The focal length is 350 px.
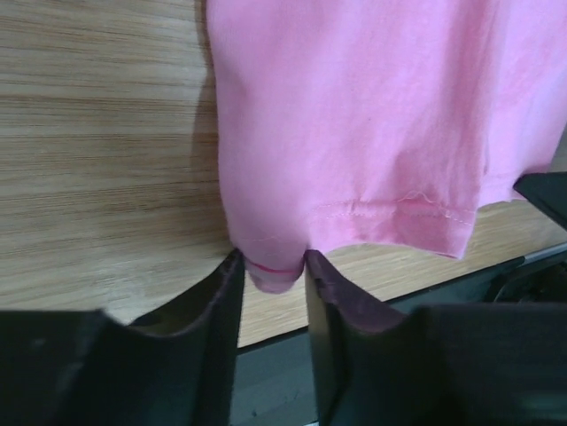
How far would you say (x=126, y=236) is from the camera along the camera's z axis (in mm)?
121

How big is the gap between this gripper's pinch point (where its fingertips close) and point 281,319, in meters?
0.056

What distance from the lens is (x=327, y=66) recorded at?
4.61 inches

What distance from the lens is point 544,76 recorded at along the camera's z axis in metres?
0.176

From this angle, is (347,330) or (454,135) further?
(454,135)

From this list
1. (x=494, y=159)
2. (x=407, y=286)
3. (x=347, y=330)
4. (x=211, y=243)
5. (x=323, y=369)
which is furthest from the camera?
(x=407, y=286)

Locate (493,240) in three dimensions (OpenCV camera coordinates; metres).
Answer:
(0.165, 0.021, 0.273)

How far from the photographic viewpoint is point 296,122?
122 millimetres

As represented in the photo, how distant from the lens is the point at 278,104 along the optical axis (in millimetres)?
115

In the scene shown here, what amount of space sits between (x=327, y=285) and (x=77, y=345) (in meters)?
0.078

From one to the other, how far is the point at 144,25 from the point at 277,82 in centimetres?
4.1

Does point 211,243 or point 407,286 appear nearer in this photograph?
point 211,243

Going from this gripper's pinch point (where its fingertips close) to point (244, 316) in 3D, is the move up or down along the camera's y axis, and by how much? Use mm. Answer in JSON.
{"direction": "down", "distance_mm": 32}

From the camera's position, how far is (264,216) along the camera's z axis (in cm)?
13.2

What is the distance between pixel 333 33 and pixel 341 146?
0.042 metres

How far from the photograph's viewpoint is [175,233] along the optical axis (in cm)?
13.0

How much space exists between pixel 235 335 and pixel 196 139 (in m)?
0.066

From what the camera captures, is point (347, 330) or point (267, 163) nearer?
point (347, 330)

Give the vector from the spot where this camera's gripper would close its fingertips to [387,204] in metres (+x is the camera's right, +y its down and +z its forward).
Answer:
(0.051, -0.023, 0.013)

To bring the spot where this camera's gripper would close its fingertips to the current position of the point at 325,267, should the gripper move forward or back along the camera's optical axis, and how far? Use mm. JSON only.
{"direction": "back", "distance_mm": 29}

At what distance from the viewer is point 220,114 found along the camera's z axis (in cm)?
11.2

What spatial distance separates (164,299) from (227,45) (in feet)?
0.327

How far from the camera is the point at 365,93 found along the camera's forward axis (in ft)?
0.431

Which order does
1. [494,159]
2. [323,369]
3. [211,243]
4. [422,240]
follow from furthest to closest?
1. [494,159]
2. [422,240]
3. [211,243]
4. [323,369]

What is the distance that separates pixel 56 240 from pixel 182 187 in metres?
0.043

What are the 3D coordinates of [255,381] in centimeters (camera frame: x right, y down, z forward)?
(-1.7, 9.7, 20.3)

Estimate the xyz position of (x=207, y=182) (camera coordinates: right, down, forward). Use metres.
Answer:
(-0.028, -0.012, 0.126)
